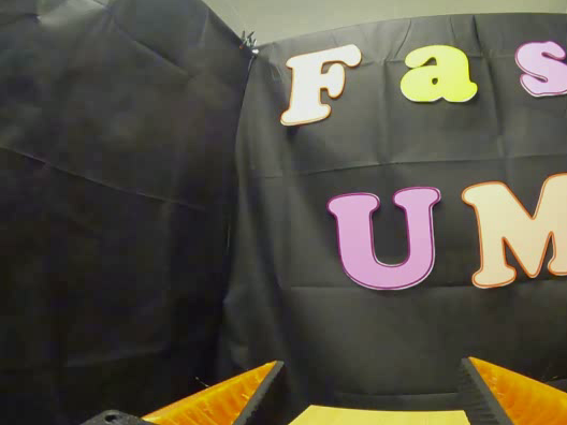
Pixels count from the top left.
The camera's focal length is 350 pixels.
Input: Pick the nearer of the surface at <466, 57> and the surface at <251, 68>.
Output: The surface at <466, 57> is closest.
Input: In the actual world, the surface at <476, 52> is how far from the surface at <466, 57>?
Output: Looks like 0.04 m.
Input: depth check: the surface at <476, 52> vs the surface at <539, 166>, which is farther
Output: That's the surface at <476, 52>.
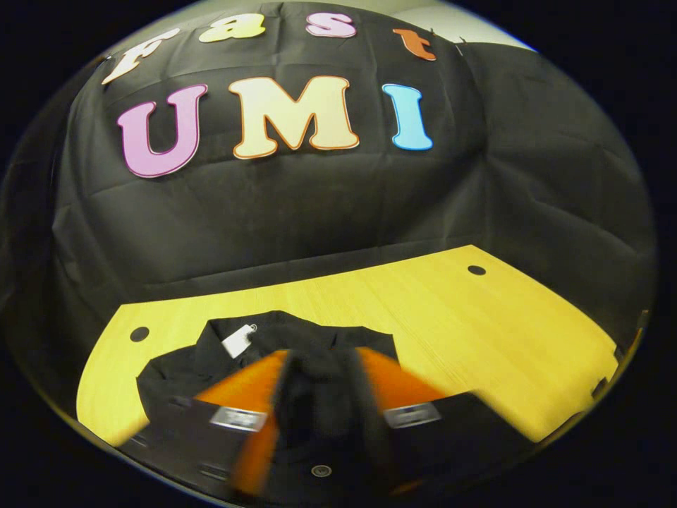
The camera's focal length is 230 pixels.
Input: Pick the nearer of the surface at <314, 221> and the surface at <242, 339>.
Output: The surface at <242, 339> is closest.
Input: In the actual world, the surface at <202, 237> is how far from the surface at <493, 179>?
Output: Looks like 1.08 m.
Input: depth check: the surface at <156, 295> vs the surface at <493, 179>, which is farther
Output: That's the surface at <493, 179>.
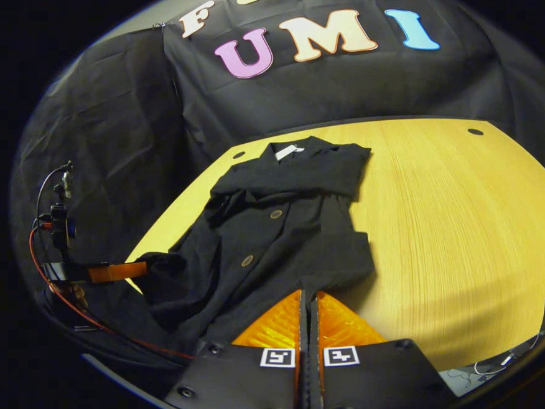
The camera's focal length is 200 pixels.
Input: Pick the nearer of the surface at <182, 219> and the surface at <275, 122>.
Output: The surface at <182, 219> is closest.
Input: In the actual world, the surface at <182, 219> is how far from the surface at <251, 94>?
Output: Looks like 0.74 m.
Input: depth check: the surface at <401, 256> vs the surface at <251, 94>, which is farther
Output: That's the surface at <251, 94>.
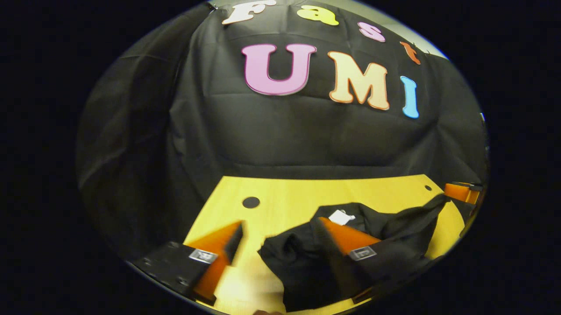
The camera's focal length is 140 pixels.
Input: Pick the nearer of the surface at <191, 233> and the surface at <166, 181>.
Output: The surface at <191, 233> is closest.
Input: In the actual world, the surface at <238, 138> is how far from the surface at <293, 231>?
Output: Looks like 0.45 m.
Input: depth check: the surface at <238, 138> vs the surface at <303, 89>, which is farther
Output: That's the surface at <238, 138>.
